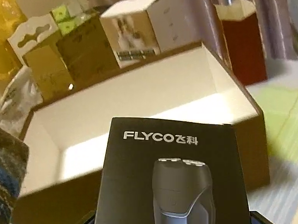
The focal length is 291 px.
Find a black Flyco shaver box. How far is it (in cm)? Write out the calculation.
Pixel: (173, 184)
Opposite edges: (97, 206), (247, 207)
Span in the image = sqrt((247 - 97)^2 + (207 - 206)^2) = 150 px
Real span: about 6.6 cm
Distance from the camera = focal length * real span / span in the image = 291 * 6.6 / 150 = 12.8 cm
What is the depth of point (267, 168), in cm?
34.5
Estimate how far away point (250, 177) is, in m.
0.348
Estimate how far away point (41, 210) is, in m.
0.324
